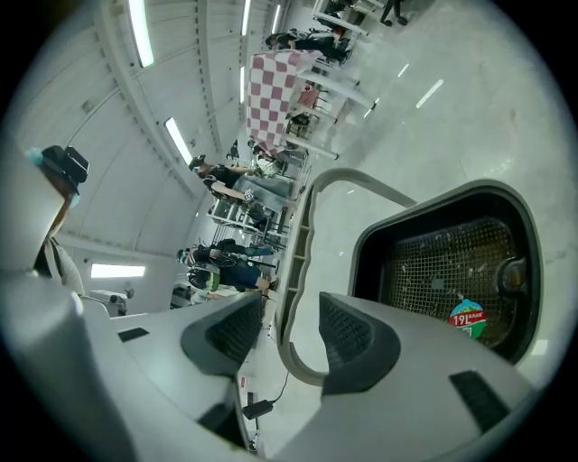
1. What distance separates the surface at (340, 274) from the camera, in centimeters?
62 cm
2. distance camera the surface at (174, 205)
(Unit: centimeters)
272 cm
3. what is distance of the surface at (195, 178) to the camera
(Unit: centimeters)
306 cm
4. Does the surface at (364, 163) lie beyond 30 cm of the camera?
Yes
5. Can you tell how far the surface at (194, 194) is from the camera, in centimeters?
323 cm
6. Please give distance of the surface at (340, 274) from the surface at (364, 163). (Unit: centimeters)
59 cm
